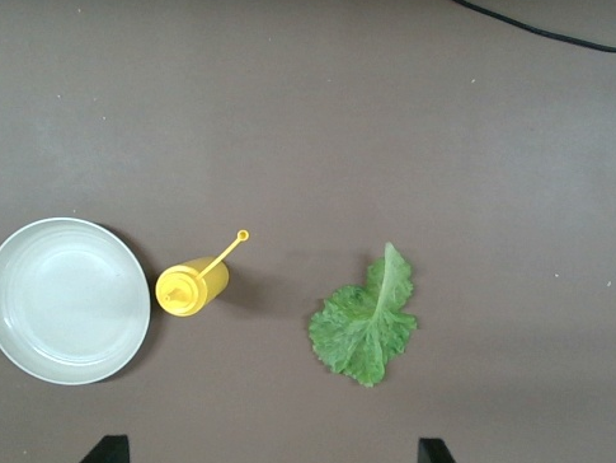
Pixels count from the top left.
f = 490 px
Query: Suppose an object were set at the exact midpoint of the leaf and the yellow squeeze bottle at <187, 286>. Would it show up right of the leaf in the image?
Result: no
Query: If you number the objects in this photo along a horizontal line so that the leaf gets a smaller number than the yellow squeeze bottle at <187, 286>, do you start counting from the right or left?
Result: right
